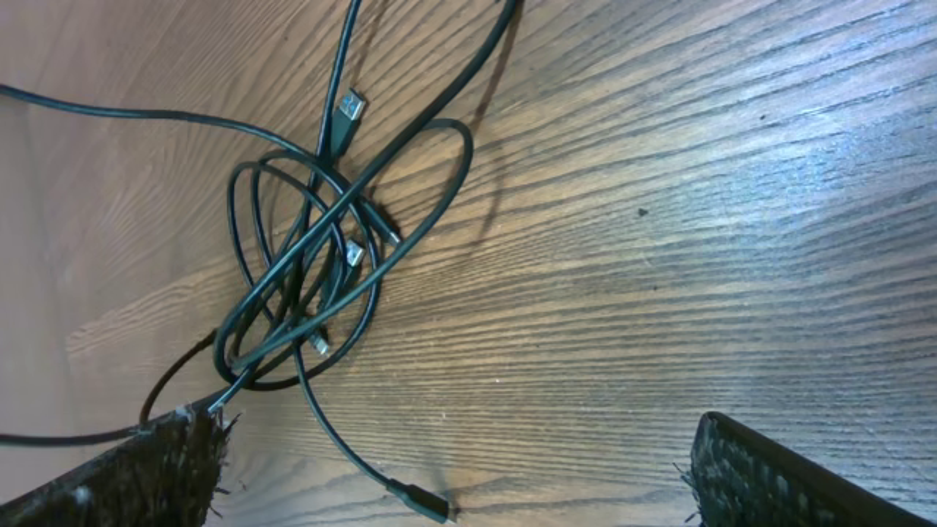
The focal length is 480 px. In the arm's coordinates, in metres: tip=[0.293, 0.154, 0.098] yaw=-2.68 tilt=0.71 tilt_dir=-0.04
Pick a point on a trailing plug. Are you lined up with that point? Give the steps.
Trailing plug: at (425, 505)
Where the gripper would land if it went straight down: (636, 327)
Gap right in the picture ≈ -0.104 m
Gap up in the picture ≈ -0.113 m
Picture right, in the arm's axes = (cos(yaw), sin(yaw)) = (cos(-2.68), sin(-2.68)) = (-0.895, -0.445)
Picture up, in the arm's axes = (-sin(yaw), cos(yaw)) = (0.445, -0.895)
Move = gap right × picture right + gap up × picture up = -0.104 × (-0.895, -0.445) + (-0.113) × (0.445, -0.895) = (0.043, 0.147) m
Goal = tip + move = (0.293, 0.154) + (0.043, 0.147) = (0.336, 0.301) m
Distance to move = √(0.043² + 0.147²) = 0.153 m
Lined up (within 0.02 m)? 0.153 ≥ 0.02, so no
